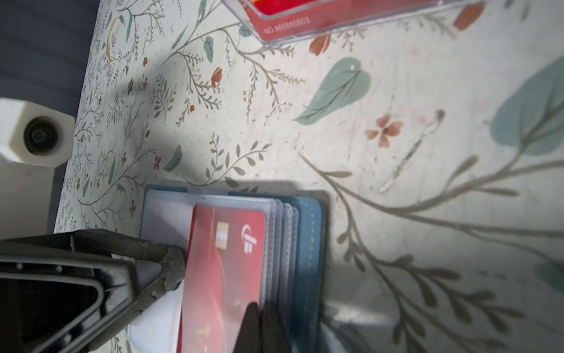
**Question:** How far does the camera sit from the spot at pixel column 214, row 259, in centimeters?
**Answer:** 12.0 centimeters.

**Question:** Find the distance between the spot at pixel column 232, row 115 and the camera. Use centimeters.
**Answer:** 14.8 centimeters.

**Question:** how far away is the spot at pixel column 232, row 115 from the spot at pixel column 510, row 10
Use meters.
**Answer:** 0.117 meters.

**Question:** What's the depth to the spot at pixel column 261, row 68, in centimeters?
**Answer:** 13.7 centimeters.

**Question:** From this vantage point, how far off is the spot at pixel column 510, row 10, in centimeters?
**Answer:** 7.4 centimeters.

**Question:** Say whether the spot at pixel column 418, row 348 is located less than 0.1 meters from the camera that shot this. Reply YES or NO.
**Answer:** YES.

